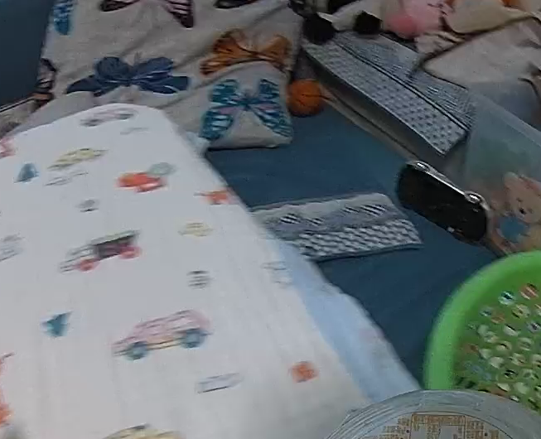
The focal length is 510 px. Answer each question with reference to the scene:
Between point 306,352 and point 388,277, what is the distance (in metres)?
0.51

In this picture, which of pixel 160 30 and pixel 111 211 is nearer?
pixel 111 211

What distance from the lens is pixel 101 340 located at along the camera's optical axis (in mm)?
270

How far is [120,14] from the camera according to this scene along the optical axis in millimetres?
991

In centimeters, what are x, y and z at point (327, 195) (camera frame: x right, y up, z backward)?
(10.2, 4.2, -92.3)

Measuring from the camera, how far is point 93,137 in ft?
1.49

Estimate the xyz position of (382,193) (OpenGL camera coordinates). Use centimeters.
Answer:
(20.4, 5.0, -93.4)

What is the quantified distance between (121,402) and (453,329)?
184mm

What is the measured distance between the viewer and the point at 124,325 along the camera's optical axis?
0.28 metres

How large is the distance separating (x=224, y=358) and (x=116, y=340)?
0.06 metres

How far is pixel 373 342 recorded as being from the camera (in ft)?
0.90

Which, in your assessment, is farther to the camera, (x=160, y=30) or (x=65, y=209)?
(x=160, y=30)

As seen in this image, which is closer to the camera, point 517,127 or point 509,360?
point 509,360

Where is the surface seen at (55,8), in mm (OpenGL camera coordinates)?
(-491, 471, -978)

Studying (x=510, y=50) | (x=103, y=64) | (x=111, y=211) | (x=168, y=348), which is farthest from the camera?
(x=103, y=64)

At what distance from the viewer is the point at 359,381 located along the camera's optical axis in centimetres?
24.9

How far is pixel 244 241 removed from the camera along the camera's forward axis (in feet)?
1.10

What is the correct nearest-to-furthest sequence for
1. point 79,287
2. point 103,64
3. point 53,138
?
point 79,287 < point 53,138 < point 103,64

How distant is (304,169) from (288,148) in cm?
8.1

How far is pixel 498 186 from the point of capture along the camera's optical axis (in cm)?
76.0

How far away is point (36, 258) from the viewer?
32.6 cm

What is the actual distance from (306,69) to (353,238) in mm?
592

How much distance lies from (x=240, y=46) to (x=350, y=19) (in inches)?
10.23
